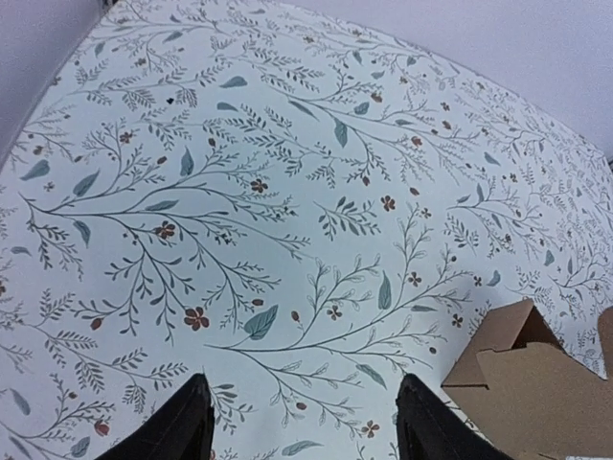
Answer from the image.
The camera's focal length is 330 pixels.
The spot at pixel column 374, row 193: how much farther than the spot at pixel column 291, row 315? (in cm) A rough figure will do. Say it as you would aloud.
seven centimetres
camera to the spot at pixel column 471, row 261 longer than camera to the spot at pixel column 47, row 234? (yes/no)
yes
how far away is the spot at pixel column 91, row 36 from the camera in this shot
(in cm) A rough figure will do. Say it as you would aloud.
thirty-one centimetres
Check whether the distance from the camera to the spot at pixel column 65, row 299 is below 8 centimetres. (yes/no)
no
What's the camera's distance to the spot at pixel column 417, row 396? (in cm) A rough figure will do. Say it as you would aloud.
eight centimetres
Checking: how far is the spot at pixel column 47, row 234 from the spot at pixel column 91, row 36? (in cm) A rough figure will do. Say it as you would aloud.
twenty-eight centimetres
Measure the straight-line distance from the spot at pixel column 291, row 315 to the spot at pixel column 417, row 396. (in cm) A rough figure will do. Say it as you would aloud.
eighteen centimetres
